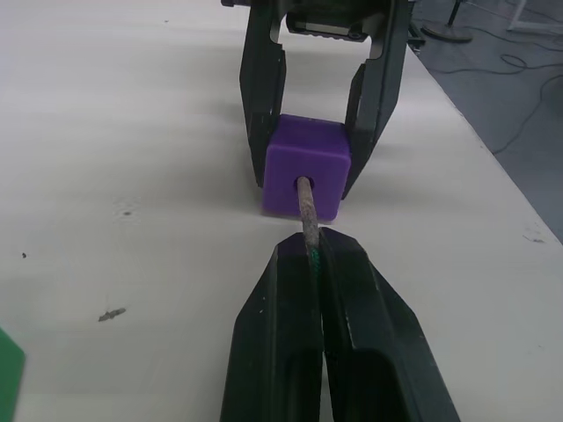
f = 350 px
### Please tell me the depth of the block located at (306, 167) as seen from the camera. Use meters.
0.121 m from the camera.

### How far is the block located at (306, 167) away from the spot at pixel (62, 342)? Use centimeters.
Straight line: 9.0 cm.

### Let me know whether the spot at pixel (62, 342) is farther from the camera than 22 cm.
nope

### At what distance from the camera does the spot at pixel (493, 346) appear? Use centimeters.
Estimated at 10.5 cm.

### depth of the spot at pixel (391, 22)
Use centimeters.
It's about 12.4 cm away.

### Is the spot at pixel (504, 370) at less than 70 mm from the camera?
nope

